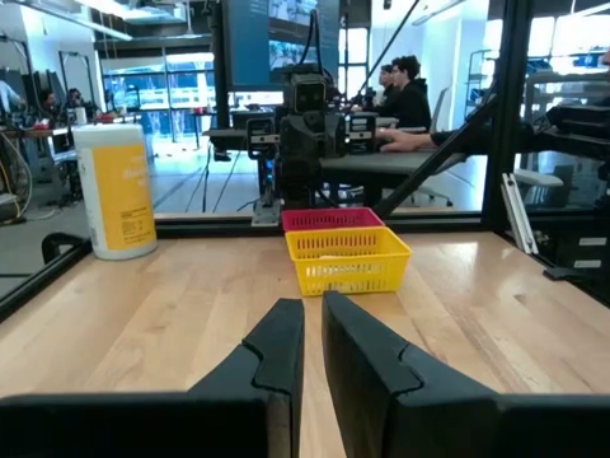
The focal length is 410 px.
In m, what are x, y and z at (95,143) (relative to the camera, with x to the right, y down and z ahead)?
(-0.309, -0.127, 0.584)

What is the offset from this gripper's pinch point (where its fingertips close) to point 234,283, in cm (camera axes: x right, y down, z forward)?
(-10.1, 5.6, 46.6)

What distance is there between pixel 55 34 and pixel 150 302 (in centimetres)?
472.6

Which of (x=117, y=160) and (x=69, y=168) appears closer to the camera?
(x=117, y=160)

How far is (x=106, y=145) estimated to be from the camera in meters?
0.588

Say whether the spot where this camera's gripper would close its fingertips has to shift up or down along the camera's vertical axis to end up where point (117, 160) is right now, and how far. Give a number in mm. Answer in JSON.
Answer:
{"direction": "up", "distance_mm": 124}

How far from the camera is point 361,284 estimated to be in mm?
532

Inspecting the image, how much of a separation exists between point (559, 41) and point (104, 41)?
4504 millimetres

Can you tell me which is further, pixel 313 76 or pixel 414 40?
pixel 414 40

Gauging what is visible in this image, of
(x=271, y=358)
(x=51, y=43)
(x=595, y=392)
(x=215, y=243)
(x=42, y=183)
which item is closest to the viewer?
(x=271, y=358)

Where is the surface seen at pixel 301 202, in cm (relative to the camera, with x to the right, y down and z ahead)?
(-0.7, -4.6, 73.9)

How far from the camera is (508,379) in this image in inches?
14.94

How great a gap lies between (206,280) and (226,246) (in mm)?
137

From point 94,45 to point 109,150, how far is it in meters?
4.573

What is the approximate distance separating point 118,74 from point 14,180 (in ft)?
4.974

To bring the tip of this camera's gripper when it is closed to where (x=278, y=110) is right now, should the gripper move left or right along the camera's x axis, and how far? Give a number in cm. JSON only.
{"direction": "left", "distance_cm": 4.3}

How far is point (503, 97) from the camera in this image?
2.338ft

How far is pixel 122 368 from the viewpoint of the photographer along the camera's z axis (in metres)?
0.390

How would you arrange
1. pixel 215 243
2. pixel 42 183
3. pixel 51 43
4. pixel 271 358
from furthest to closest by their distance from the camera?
pixel 51 43
pixel 42 183
pixel 215 243
pixel 271 358

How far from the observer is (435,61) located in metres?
4.654

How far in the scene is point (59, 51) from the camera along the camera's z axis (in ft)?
13.374

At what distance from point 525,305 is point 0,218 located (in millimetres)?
3992

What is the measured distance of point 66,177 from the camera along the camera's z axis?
3620mm

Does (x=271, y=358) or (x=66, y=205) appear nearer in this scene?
(x=271, y=358)

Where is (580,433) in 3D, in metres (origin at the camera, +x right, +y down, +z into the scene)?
(0.024, 0.018, 0.037)

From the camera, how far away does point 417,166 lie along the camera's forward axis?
1.031 m

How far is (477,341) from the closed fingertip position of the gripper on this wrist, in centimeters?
38.4
